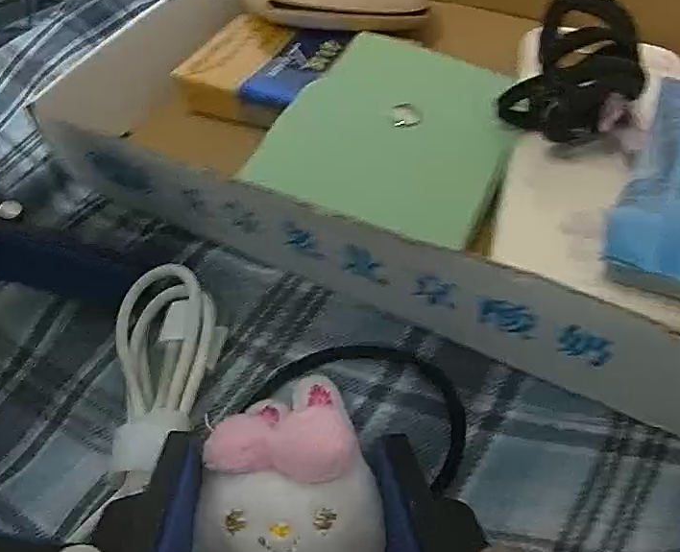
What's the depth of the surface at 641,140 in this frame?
15.5 cm from the camera.
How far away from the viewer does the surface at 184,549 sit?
8.8 cm.
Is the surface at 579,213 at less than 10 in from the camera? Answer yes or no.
Yes.
